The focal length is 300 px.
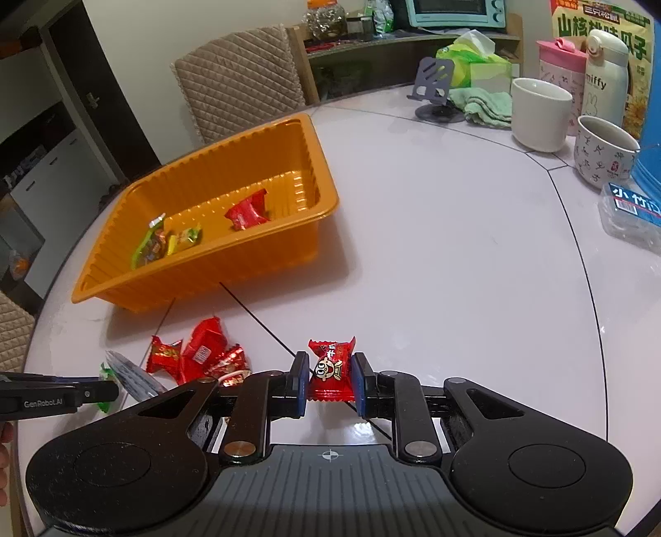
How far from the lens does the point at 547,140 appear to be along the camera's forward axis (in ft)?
0.941

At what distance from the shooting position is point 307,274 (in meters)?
0.268

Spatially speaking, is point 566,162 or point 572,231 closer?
point 572,231

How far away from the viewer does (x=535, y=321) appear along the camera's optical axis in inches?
7.51

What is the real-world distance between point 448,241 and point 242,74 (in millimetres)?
1051

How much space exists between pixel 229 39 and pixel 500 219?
1099mm

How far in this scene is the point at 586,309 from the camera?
18.2 cm

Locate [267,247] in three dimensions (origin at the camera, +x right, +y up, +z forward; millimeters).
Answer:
(-51, 31, 246)

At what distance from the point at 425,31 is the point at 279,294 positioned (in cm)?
113.5

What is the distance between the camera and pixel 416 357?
20.0cm

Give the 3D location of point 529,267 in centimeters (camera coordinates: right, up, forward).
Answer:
(16.5, 1.5, 21.9)

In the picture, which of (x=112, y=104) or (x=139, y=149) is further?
(x=139, y=149)

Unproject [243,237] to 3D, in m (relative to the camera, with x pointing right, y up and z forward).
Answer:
(-0.062, 0.035, 0.212)

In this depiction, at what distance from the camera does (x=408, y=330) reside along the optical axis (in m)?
0.214

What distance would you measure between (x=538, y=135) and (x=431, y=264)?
0.253m

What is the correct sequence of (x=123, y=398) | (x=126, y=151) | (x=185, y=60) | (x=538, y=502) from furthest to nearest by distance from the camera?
(x=126, y=151) → (x=185, y=60) → (x=123, y=398) → (x=538, y=502)

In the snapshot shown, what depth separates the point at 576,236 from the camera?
0.735 feet

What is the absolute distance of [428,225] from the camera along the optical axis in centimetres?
27.2

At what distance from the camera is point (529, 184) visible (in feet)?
0.913

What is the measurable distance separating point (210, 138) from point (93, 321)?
0.965 metres

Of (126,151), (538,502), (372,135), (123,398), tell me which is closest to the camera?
(538,502)

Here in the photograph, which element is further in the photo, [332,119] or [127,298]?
[332,119]

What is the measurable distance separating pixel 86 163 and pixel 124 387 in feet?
10.126
